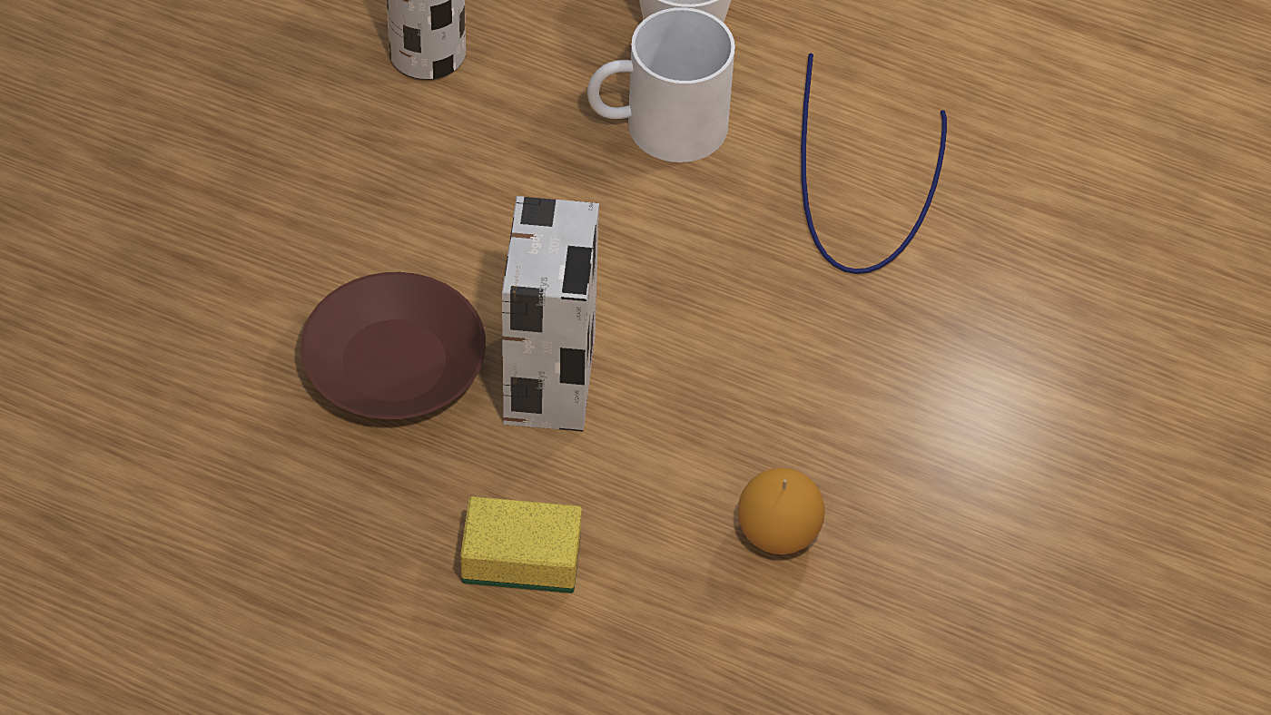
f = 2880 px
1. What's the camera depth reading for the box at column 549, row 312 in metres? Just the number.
2.14
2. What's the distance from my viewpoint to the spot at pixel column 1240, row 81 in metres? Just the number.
2.50
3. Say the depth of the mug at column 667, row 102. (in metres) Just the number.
2.37
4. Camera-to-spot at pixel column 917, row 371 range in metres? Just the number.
2.31
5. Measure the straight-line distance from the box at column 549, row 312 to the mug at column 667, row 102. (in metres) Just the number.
0.30
